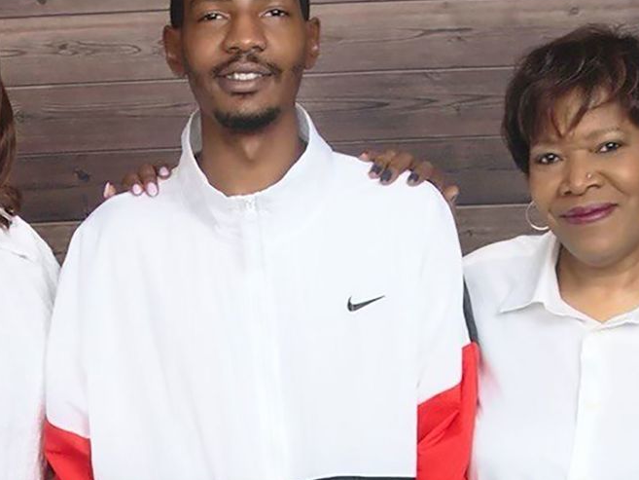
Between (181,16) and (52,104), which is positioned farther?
(52,104)

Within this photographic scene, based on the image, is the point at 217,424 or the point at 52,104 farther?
the point at 52,104

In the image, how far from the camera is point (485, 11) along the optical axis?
10.7 ft

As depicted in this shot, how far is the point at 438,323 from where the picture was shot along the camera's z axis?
1.83 meters

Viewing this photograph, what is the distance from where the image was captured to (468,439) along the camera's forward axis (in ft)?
6.00

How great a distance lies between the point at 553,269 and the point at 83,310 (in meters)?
0.65

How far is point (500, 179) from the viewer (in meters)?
3.26

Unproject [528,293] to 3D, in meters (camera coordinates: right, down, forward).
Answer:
(0.28, 0.07, 1.87)

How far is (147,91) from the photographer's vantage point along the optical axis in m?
3.21

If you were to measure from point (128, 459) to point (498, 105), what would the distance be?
172 cm

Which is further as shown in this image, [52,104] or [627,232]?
[52,104]

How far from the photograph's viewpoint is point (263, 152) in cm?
189

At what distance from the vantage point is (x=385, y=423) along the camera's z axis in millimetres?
1800

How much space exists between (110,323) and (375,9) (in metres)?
1.59

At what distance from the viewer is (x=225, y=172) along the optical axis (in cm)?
190

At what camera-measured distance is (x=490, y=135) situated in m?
3.26

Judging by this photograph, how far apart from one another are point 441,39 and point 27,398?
1756 mm

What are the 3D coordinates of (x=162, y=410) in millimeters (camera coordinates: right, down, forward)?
(-212, 230, 1827)

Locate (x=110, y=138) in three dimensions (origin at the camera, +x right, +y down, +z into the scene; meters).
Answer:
(-0.50, -0.24, 3.21)

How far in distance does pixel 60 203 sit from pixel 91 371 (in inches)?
57.2

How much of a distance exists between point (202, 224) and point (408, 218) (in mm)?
284
